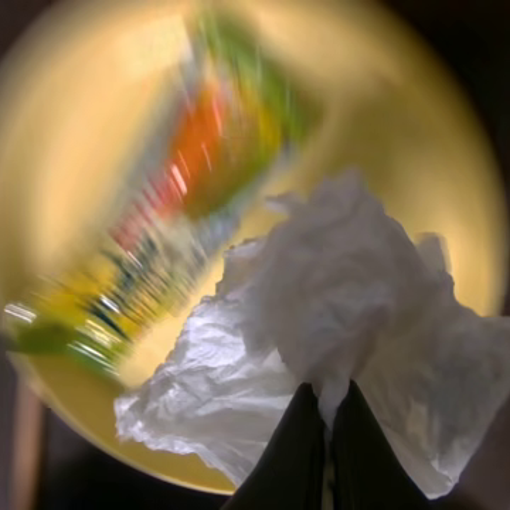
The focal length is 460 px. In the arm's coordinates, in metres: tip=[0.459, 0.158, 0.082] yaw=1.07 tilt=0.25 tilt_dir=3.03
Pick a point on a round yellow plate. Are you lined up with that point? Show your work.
Round yellow plate: pixel (82, 78)
Spot straight below the gripper: (342, 298)
Error right in the picture: about -0.087 m
Error up in the picture: about 0.080 m
Picture right, in the arm's axes = (cos(yaw), sin(yaw)) = (cos(1.07), sin(1.07)) = (0.480, 0.877)
Picture up, in the arm's axes = (-sin(yaw), cos(yaw)) = (-0.877, 0.480)
Move = error right * picture right + error up * picture up = -0.087 * (0.480, 0.877) + 0.080 * (-0.877, 0.480) = (-0.112, -0.038) m
New position = tip + move = (0.459, 0.158) + (-0.112, -0.038) = (0.347, 0.120) m
Length of the move = sqrt((-0.112)^2 + (-0.038)^2) = 0.118 m
Lined up (within 0.02 m)? 0.118 >= 0.02, so no
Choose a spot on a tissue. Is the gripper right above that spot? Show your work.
Tissue: pixel (333, 310)
Spot straight below the gripper: (342, 298)
Error right in the picture: about 0.003 m
Error up in the picture: about 0.022 m (as if seen from straight overhead; perspective puts the point's pixel below the landing spot)
Picture right, in the arm's axes = (cos(yaw), sin(yaw)) = (cos(1.07), sin(1.07)) = (0.480, 0.877)
Picture up, in the arm's axes = (-sin(yaw), cos(yaw)) = (-0.877, 0.480)
Move = error right * picture right + error up * picture up = 0.003 * (0.480, 0.877) + 0.022 * (-0.877, 0.480) = (-0.018, 0.013) m
New position = tip + move = (0.459, 0.158) + (-0.018, 0.013) = (0.441, 0.171) m
Length of the move = sqrt((-0.018)^2 + 0.013^2) = 0.022 m
Lined up (within 0.02 m)? 0.022 >= 0.02, so no
